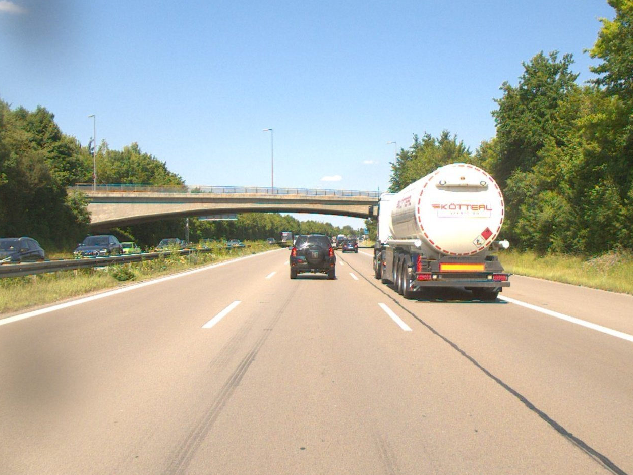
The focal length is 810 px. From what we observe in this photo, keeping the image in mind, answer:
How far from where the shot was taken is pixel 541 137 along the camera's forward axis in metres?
53.4

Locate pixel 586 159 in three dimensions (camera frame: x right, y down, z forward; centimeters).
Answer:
(1388, -381, 4162)

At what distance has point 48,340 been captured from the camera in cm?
1195

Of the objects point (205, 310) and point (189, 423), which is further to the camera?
point (205, 310)

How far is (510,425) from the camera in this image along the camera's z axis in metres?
6.79

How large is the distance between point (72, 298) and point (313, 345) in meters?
10.3

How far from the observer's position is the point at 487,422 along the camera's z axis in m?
6.86

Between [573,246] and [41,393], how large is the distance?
132ft

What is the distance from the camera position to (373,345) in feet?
38.5

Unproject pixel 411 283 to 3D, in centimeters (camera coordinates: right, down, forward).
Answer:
(247, 115, 2119)

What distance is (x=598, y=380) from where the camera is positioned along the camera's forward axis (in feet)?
29.6

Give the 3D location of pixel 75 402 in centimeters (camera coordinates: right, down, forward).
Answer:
(-222, 145, 756)

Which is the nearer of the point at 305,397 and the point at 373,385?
the point at 305,397

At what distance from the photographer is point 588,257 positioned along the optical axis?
4105 cm

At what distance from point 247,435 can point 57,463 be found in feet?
4.79

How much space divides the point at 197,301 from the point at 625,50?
24.9 m

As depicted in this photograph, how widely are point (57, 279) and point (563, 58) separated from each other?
1641 inches

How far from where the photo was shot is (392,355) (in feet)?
35.7

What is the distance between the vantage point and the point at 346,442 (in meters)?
6.24

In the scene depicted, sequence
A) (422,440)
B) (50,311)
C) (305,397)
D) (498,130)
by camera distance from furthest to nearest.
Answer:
(498,130) → (50,311) → (305,397) → (422,440)

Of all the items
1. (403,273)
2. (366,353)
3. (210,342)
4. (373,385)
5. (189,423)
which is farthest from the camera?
(403,273)

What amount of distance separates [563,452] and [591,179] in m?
38.9

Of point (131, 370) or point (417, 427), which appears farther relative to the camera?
point (131, 370)
